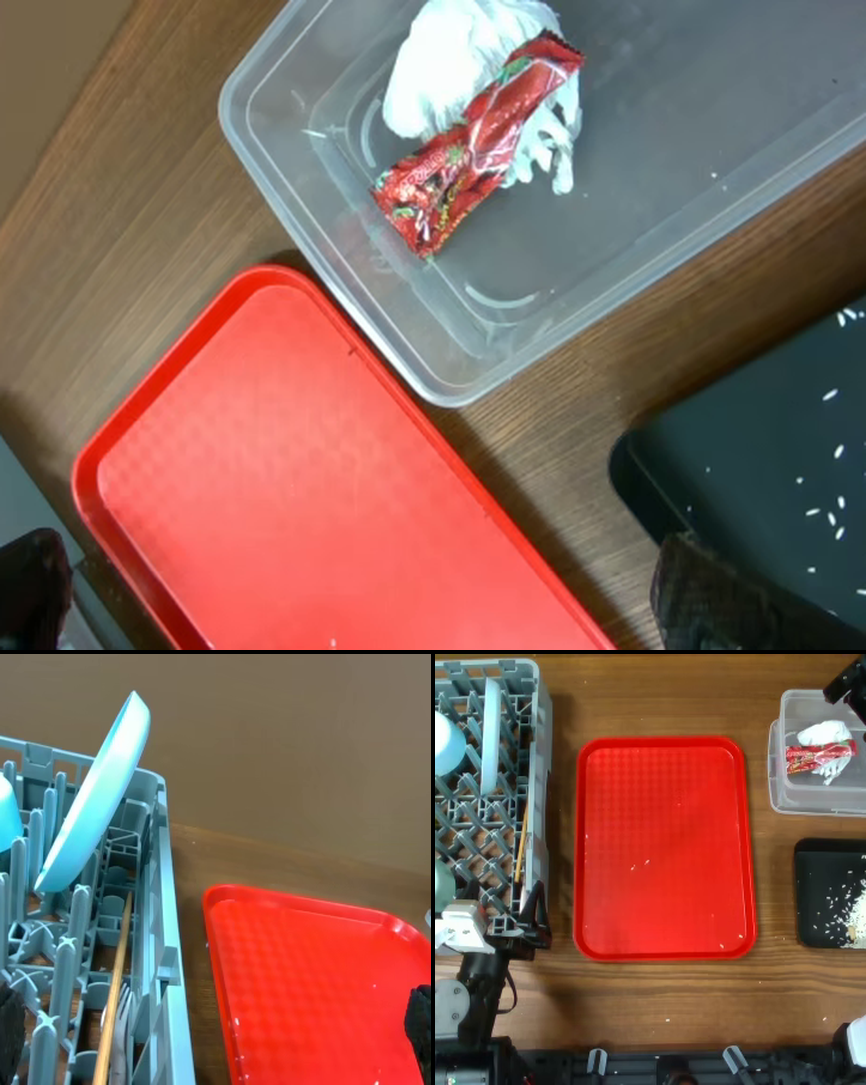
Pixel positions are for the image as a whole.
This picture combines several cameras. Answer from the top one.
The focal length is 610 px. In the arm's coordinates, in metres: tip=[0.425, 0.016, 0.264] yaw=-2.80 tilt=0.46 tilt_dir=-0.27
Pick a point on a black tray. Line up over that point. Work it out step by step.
Black tray: pixel (817, 432)
Going straight down, the gripper lands at: (522, 355)
Error right in the picture ~ 0.132 m
Error up in the picture ~ -0.046 m
Picture right, in the arm's axes = (cos(yaw), sin(yaw)) = (cos(-2.80), sin(-2.80)) = (-0.942, -0.335)
Picture up, in the arm's axes = (-sin(yaw), cos(yaw)) = (0.335, -0.942)
Move = error right * picture right + error up * picture up = 0.132 * (-0.942, -0.335) + (-0.046) * (0.335, -0.942) = (-0.140, -0.001) m
Target = tip + move = (0.425, 0.016) + (-0.140, -0.001) = (0.285, 0.015) m
Distance to move = sqrt((-0.140)**2 + (-0.001)**2) = 0.140 m
Lined up already (within 0.02 m)? 0.140 >= 0.02, so no
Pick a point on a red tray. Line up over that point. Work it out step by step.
Red tray: pixel (311, 507)
Going straight down, the gripper lands at: (522, 355)
Error right in the picture ~ -0.152 m
Error up in the picture ~ -0.140 m
Picture right, in the arm's axes = (cos(yaw), sin(yaw)) = (cos(-2.80), sin(-2.80)) = (-0.942, -0.335)
Picture up, in the arm's axes = (-sin(yaw), cos(yaw)) = (0.335, -0.942)
Move = error right * picture right + error up * picture up = -0.152 * (-0.942, -0.335) + (-0.140) * (0.335, -0.942) = (0.096, 0.183) m
Target = tip + move = (0.425, 0.016) + (0.096, 0.183) = (0.521, 0.199) m
Distance to move = sqrt(0.096**2 + 0.183**2) = 0.207 m
Lined up already (within 0.02 m)? 0.207 >= 0.02, so no
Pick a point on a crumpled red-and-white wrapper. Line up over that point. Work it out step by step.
Crumpled red-and-white wrapper: pixel (469, 130)
Going straight down, the gripper lands at: (522, 355)
Error right in the picture ~ -0.036 m
Error up in the picture ~ 0.099 m
Picture right, in the arm's axes = (cos(yaw), sin(yaw)) = (cos(-2.80), sin(-2.80)) = (-0.942, -0.335)
Picture up, in the arm's axes = (-sin(yaw), cos(yaw)) = (0.335, -0.942)
Move = error right * picture right + error up * picture up = -0.036 * (-0.942, -0.335) + 0.099 * (0.335, -0.942) = (0.067, -0.081) m
Target = tip + move = (0.425, 0.016) + (0.067, -0.081) = (0.492, -0.065) m
Distance to move = sqrt(0.067**2 + (-0.081)**2) = 0.105 m
Lined up already (within 0.02 m)? 0.105 >= 0.02, so no
